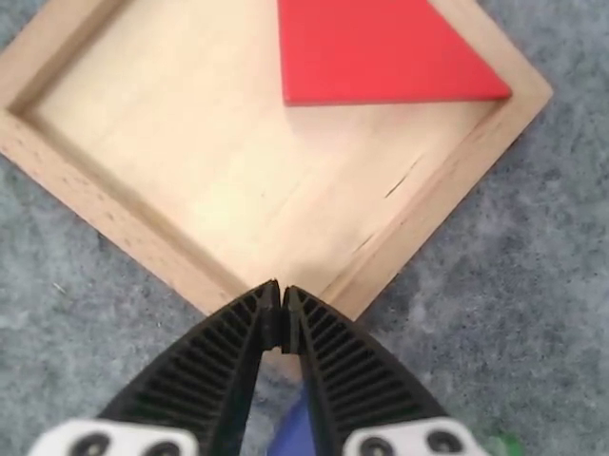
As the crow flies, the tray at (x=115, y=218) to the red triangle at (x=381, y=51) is 9.0 centimeters.
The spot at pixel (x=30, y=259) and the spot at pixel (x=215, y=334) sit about 6.9 centimeters from each other.
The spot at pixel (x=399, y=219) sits 13.6 centimeters from the camera.
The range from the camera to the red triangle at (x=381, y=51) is 12.4 centimeters.
